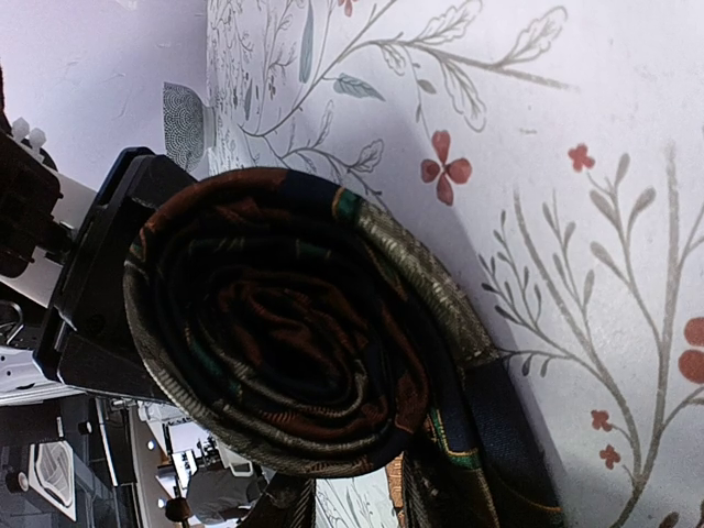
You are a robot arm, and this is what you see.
(1) is the patterned cloth seen at 294,319 left of the jaws
(yes/no)
Solution: yes
(2) How far up or down in the gripper frame must the TCP shift to be aligned with the patterned cloth seen at 294,319?
Solution: up by 4.3 cm
